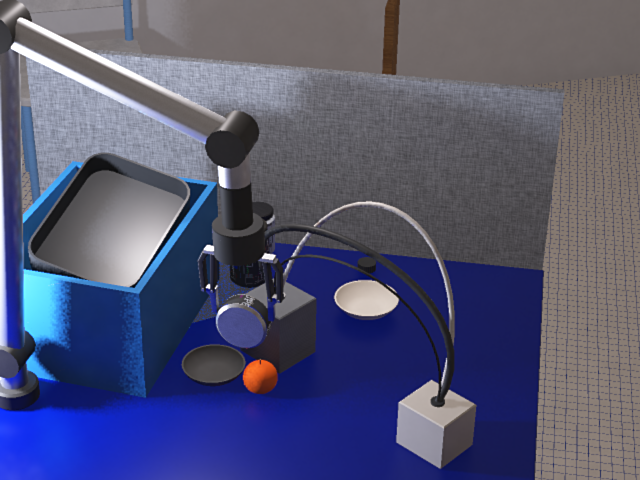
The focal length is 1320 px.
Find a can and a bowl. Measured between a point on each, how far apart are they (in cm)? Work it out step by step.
Can: at (243, 321), depth ≈ 207.8 cm
Bowl: at (365, 300), depth ≈ 258.7 cm
Difference across the image ≈ 21.0 cm
Depth difference = 258.7 - 207.8 = 50.9 cm
Total distance = √(difference across the image² + depth difference²) = √(21.0² + 50.9²) = 55.1 cm
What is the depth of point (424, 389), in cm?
221.2
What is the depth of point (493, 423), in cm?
227.8
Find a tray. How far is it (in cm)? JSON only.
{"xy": [110, 222], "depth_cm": 244.4}
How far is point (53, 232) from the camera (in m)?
2.42
